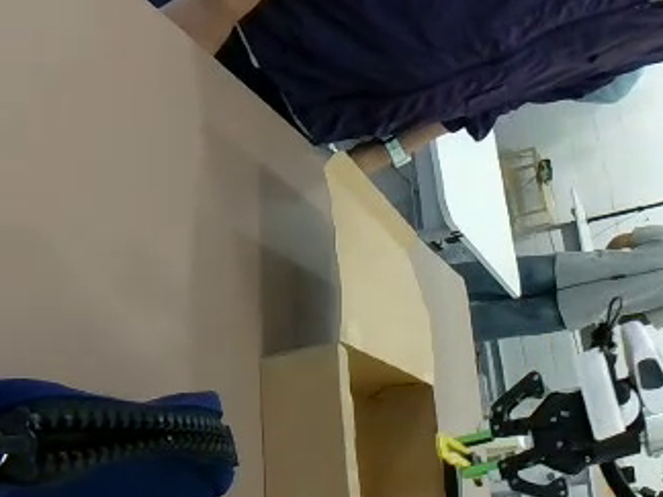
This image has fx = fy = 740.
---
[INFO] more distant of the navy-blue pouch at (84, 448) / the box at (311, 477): The box
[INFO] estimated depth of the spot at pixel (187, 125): 659mm
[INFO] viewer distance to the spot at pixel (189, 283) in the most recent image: 612mm
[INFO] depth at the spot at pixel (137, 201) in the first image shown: 574mm
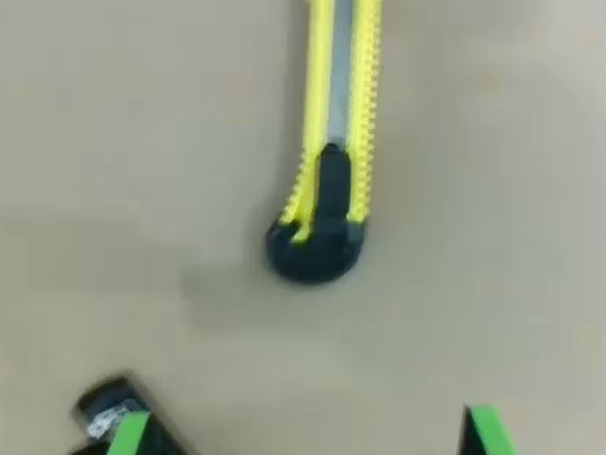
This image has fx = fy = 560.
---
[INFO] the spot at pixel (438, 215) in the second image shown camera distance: 222mm
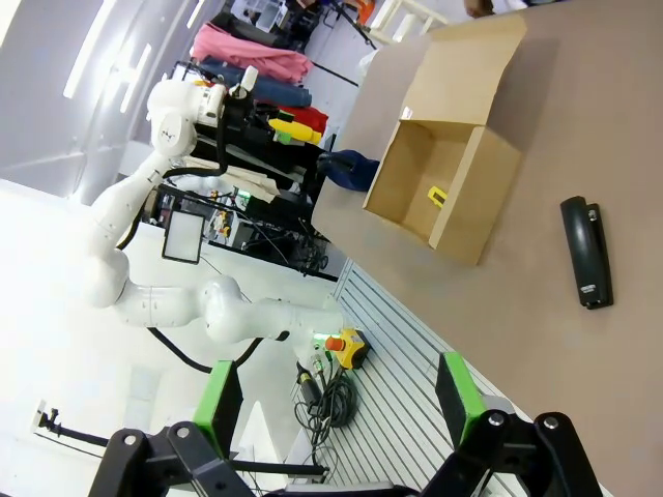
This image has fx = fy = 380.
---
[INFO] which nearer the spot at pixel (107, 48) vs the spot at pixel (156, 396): The spot at pixel (156, 396)
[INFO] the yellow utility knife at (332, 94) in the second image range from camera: 206mm
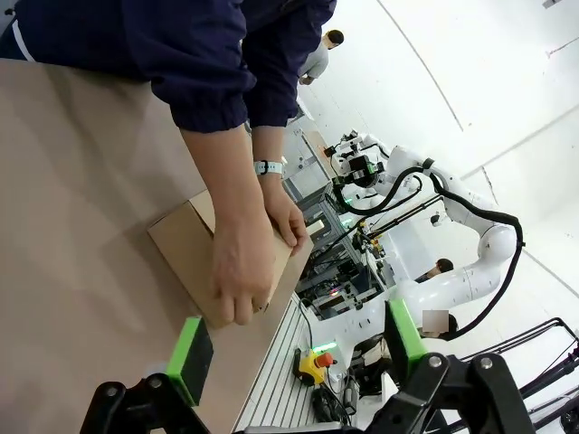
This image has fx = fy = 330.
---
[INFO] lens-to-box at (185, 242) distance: 434mm
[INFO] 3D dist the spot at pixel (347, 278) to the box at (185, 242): 2548mm
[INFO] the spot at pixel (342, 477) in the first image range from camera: 606mm
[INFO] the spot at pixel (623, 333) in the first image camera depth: 674mm
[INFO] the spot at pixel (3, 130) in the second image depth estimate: 206mm
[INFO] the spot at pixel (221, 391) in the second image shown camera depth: 238mm
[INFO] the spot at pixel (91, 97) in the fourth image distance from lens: 436mm
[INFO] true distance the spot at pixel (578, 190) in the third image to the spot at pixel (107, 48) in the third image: 4153mm
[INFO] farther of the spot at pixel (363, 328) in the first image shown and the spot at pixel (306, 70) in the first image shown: The spot at pixel (306, 70) in the first image shown
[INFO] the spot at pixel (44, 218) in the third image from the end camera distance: 215mm
